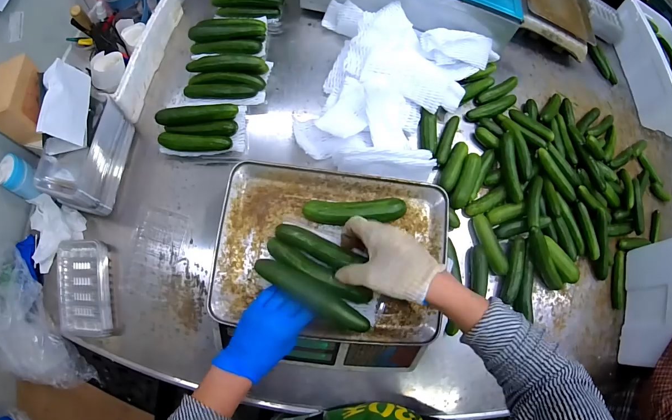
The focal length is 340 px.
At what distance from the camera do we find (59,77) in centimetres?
38.6

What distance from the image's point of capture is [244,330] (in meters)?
0.39

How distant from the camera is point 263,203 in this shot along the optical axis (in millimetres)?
491

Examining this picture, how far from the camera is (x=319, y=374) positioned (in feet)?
1.75

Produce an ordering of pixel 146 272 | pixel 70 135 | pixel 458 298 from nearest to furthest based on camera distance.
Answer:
pixel 458 298
pixel 70 135
pixel 146 272

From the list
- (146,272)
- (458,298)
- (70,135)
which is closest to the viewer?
(458,298)

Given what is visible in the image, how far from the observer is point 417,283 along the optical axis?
1.187ft

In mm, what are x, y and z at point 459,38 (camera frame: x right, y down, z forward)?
(266, -354, 622)

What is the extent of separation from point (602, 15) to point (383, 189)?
1.10m

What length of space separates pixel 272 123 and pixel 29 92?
490 mm

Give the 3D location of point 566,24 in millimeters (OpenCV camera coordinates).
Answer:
(649, -482, 674)

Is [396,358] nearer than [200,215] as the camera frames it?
Yes

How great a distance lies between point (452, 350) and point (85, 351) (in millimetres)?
755

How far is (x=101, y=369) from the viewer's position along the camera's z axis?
53.7 centimetres

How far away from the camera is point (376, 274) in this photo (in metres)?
0.37

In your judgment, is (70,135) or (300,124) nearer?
(70,135)

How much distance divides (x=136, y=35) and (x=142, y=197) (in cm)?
35.2

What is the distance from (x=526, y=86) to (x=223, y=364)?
0.87 m

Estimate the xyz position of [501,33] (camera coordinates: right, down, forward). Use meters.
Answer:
(0.372, -0.376, 0.616)

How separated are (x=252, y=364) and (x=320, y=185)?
0.887 feet

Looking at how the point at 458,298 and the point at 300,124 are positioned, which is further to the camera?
the point at 300,124

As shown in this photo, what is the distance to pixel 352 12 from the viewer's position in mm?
644

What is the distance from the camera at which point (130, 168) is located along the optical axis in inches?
23.95
